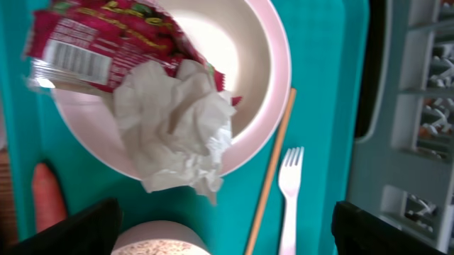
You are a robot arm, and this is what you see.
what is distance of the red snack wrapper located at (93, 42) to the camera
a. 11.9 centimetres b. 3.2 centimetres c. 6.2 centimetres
a
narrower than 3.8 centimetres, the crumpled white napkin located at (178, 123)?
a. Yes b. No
b
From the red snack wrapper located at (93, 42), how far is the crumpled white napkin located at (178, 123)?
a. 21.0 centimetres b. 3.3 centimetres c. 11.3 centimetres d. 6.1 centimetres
d
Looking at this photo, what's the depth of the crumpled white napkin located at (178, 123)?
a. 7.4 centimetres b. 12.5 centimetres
b
